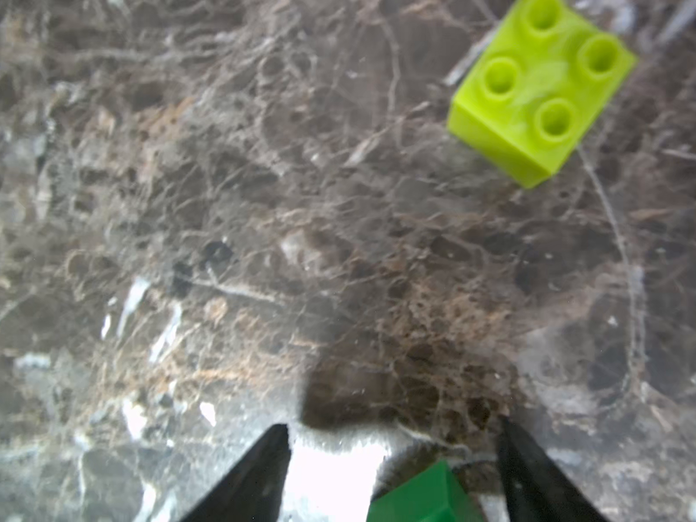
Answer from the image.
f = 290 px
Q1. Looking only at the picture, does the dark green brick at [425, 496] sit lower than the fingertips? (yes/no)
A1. yes

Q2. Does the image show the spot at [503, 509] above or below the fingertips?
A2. below

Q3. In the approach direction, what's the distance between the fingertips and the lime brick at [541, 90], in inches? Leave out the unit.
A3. 0.8

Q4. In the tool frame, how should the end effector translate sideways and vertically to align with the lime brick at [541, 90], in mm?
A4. 36 to the right / 92 up

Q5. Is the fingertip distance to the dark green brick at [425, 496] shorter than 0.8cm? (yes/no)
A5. no

